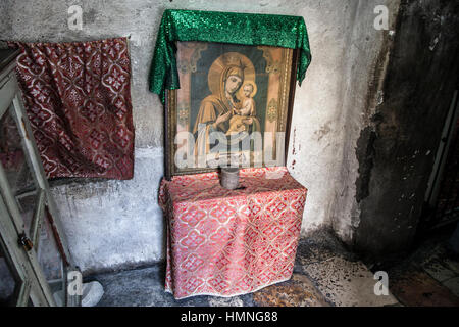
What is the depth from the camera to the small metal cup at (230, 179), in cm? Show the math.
Edges: (228, 166), (228, 189)
Actual size across the view ≈ 18.6 cm
Size in the image = 189 − 166 = 23 px
Focal length ≈ 330 px
Distance = focal length × actual size / size in the image = 330 × 18.6 / 23 = 266.9 cm
